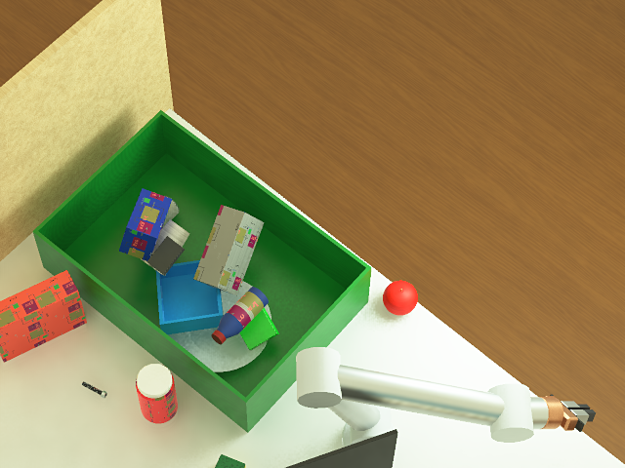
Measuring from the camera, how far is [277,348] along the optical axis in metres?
3.450

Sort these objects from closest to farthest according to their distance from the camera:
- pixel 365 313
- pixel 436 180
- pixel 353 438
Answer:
pixel 353 438
pixel 365 313
pixel 436 180

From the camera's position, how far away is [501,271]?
4.249m

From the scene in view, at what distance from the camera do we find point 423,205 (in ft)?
14.237

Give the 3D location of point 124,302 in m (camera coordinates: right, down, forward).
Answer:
(-0.389, 0.142, 3.312)

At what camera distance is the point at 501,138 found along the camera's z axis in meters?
4.442

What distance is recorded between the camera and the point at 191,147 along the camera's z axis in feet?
11.630

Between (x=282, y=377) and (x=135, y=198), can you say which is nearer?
(x=282, y=377)

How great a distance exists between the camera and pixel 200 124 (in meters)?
4.450

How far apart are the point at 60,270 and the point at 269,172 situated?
3.429ft

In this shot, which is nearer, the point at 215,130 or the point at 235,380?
the point at 235,380

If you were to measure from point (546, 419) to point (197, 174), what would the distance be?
39.50 inches

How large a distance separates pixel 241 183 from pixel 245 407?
529 millimetres

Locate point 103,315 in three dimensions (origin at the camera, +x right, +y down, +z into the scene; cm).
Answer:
(-45.6, 17.7, 348.3)

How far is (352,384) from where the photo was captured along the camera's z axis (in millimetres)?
3031

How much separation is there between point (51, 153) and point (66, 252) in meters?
0.252

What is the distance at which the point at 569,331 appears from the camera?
4.169 metres

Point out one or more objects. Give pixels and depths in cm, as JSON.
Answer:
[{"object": "box", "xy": [229, 250], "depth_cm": 336.7}, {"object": "jar", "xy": [156, 393], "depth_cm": 323.7}]
